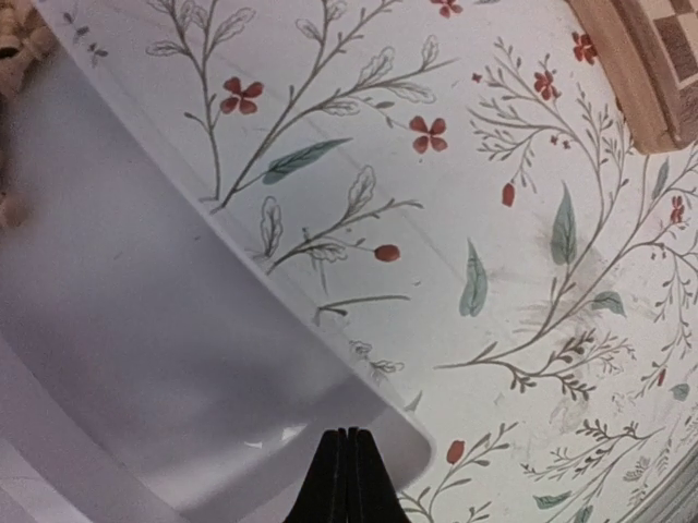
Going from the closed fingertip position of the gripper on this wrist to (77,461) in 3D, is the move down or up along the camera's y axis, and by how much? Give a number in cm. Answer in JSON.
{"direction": "down", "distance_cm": 1.7}

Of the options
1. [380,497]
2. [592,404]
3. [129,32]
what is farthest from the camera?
[592,404]

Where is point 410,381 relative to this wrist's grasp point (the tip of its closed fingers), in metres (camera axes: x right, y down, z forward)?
(0.022, -0.009, 0.027)

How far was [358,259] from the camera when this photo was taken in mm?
114

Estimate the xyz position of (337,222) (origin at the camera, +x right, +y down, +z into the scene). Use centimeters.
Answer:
(-0.3, -1.0, 11.2)

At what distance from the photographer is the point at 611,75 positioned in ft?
0.403

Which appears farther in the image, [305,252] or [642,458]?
[642,458]

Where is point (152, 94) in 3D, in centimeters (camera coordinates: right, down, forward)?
(-6.2, -5.2, 10.1)

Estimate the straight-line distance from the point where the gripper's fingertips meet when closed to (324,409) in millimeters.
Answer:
24

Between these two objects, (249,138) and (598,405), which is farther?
(598,405)

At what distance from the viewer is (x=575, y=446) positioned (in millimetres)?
138

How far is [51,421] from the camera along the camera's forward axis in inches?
3.60

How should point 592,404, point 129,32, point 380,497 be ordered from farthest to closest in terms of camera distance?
point 592,404 > point 129,32 > point 380,497

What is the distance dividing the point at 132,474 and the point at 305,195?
12.0 cm

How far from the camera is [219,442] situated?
11.2cm

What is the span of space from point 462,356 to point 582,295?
5.9 centimetres

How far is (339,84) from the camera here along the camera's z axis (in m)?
0.110

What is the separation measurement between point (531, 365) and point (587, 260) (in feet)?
0.158

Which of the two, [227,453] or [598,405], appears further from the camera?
[598,405]

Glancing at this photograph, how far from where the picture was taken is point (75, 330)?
0.102 metres

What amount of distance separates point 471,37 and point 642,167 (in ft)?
0.333

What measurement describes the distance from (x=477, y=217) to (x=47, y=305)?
152 millimetres

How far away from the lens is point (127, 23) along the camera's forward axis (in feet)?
0.320

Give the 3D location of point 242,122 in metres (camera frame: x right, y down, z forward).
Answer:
(-0.032, -0.041, 0.106)

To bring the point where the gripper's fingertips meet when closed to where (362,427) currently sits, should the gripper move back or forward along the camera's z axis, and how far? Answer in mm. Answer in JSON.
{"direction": "forward", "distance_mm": 25}

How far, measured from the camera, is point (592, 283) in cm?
13.1

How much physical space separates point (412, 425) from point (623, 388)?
0.114 m
